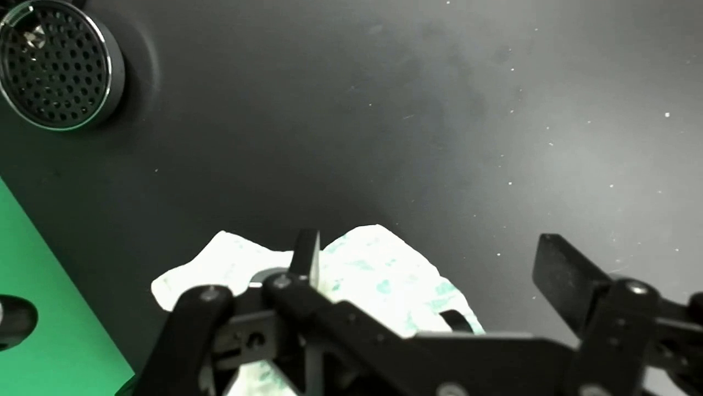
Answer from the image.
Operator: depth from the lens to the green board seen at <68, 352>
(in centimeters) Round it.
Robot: 33 centimeters
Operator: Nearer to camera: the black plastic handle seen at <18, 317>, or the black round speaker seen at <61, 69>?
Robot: the black plastic handle
